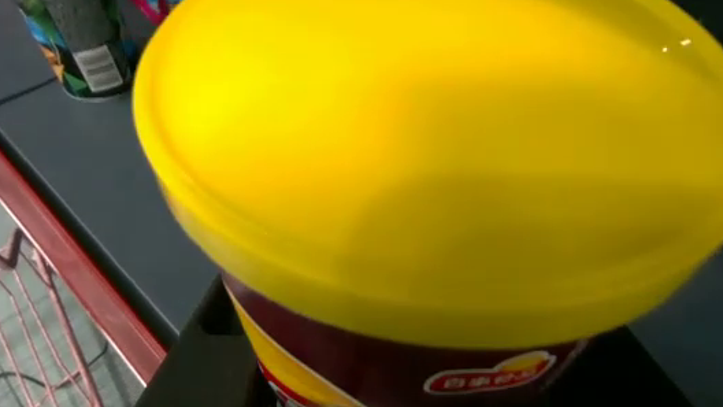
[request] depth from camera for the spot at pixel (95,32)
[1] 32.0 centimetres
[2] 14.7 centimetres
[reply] [1]
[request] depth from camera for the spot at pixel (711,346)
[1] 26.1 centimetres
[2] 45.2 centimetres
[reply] [1]
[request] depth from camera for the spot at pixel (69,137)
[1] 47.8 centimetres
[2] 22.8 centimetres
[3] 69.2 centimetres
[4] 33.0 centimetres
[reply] [4]
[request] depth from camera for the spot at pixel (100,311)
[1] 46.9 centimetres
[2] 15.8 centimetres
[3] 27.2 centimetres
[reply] [3]
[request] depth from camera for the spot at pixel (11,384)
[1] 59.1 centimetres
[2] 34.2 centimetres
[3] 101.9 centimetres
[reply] [3]
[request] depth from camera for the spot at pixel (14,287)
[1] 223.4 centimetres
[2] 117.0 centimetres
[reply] [2]
